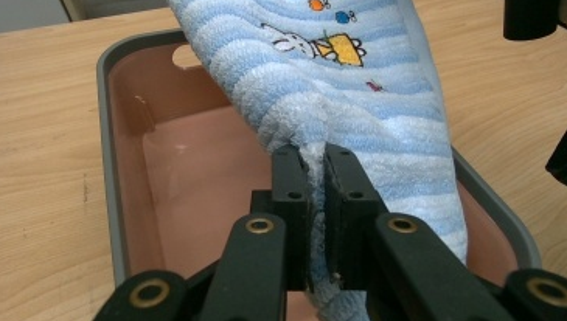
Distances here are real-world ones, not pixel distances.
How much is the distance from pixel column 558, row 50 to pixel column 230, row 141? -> 45.9 centimetres.
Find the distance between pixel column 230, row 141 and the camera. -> 31.3 centimetres.
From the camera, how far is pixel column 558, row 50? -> 45.4 centimetres.
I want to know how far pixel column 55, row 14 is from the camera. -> 119.3 centimetres.
